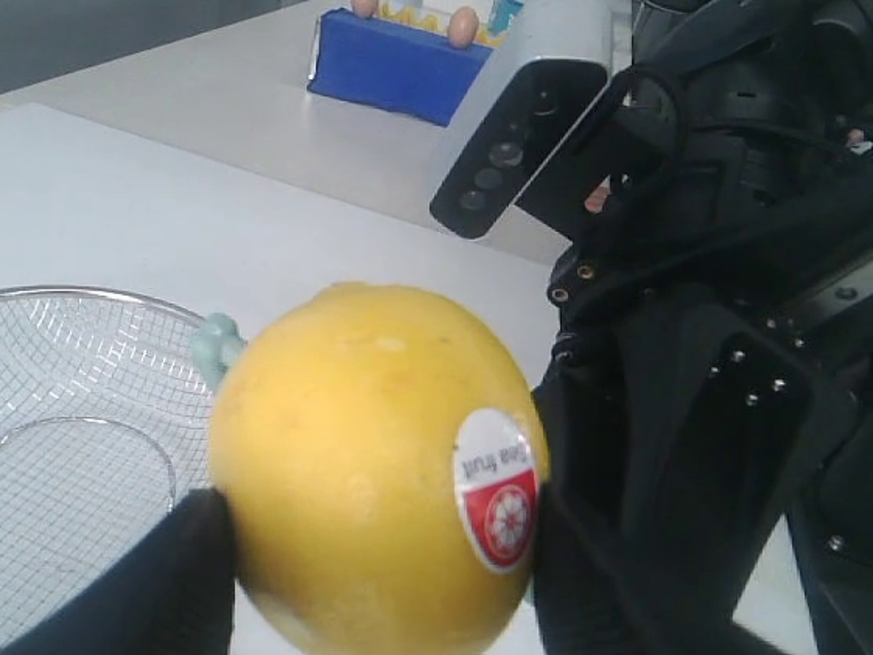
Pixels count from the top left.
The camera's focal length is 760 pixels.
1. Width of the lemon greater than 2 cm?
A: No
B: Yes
B
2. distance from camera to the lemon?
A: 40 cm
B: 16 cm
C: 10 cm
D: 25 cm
C
